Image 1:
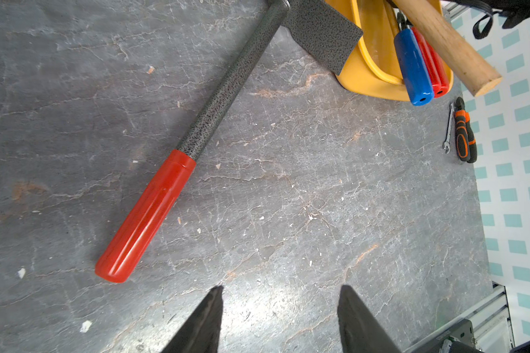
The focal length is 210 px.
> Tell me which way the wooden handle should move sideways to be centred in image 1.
left
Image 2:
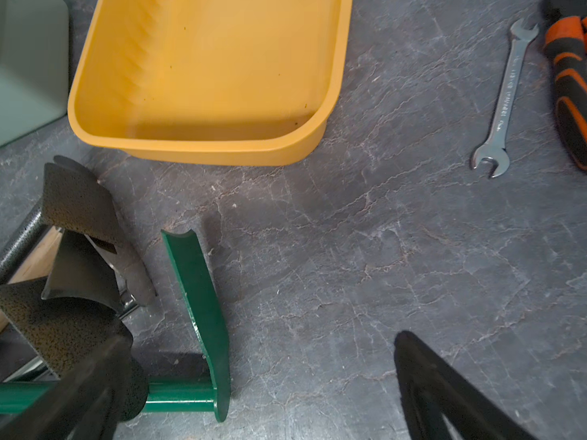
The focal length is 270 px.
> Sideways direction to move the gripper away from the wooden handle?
right
